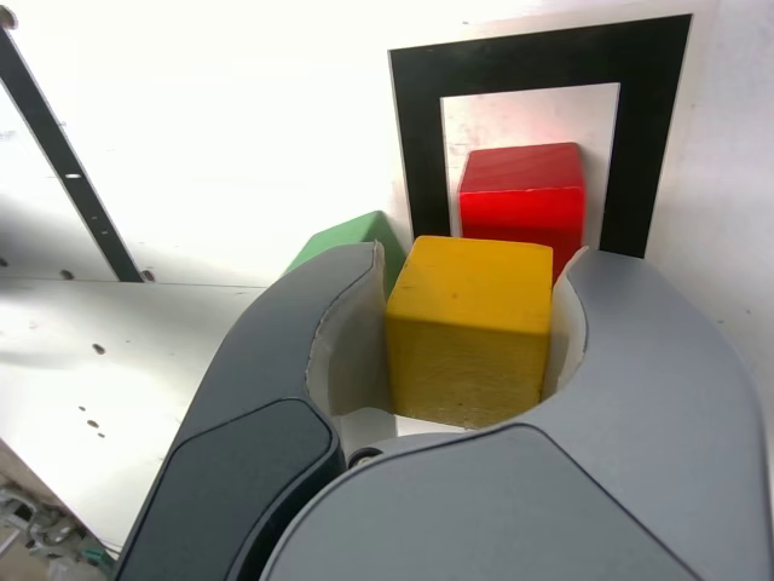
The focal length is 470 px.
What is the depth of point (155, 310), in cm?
29.7
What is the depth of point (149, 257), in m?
0.27
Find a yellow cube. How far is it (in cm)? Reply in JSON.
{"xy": [468, 305], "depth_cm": 11.4}
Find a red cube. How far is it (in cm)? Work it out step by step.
Location: (523, 194)
Endpoints: (461, 219), (583, 209)
Size in pixels = √((583 - 461)² + (219 - 209)²) = 122 px
True size ≈ 3.8 cm
Depth = focal length × true size / size in pixels = 470 × 3.8 / 122 = 14.6 cm
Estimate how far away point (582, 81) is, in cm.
16.3
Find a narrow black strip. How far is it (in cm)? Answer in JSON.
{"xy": [19, 84], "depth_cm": 22.1}
